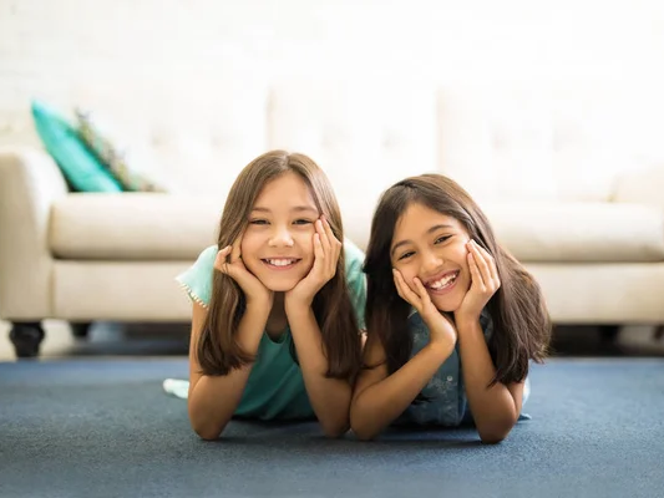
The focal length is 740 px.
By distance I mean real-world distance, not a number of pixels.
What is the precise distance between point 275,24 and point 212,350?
2.37 meters

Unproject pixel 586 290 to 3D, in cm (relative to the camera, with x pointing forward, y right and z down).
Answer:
(219, 76, 12)

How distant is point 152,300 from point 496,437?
132 cm

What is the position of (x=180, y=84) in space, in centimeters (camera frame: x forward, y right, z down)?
(293, -60, -65)

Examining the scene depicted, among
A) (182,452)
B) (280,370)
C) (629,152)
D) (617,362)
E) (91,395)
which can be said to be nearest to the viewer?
(182,452)

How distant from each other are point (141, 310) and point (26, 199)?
0.47 m

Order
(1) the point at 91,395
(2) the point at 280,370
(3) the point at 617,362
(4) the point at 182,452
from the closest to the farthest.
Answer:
1. (4) the point at 182,452
2. (2) the point at 280,370
3. (1) the point at 91,395
4. (3) the point at 617,362

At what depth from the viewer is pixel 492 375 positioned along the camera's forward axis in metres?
1.12

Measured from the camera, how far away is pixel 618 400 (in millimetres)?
1553

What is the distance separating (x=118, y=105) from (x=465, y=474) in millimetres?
2293

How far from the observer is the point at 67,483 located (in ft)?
3.11

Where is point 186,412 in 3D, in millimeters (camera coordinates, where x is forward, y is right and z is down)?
(1456, -284, 320)

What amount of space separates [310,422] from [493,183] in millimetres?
1647

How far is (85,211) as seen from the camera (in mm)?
2205

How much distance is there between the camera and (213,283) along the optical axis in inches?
46.8

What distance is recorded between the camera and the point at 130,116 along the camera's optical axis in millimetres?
2847

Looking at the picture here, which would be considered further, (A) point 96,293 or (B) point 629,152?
(B) point 629,152

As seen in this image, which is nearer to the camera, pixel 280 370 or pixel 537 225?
pixel 280 370

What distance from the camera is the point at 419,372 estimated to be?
110cm

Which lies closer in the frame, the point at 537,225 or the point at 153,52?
the point at 537,225

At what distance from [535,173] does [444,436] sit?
177 cm

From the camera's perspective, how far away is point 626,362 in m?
2.13

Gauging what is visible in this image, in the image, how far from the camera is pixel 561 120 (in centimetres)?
285
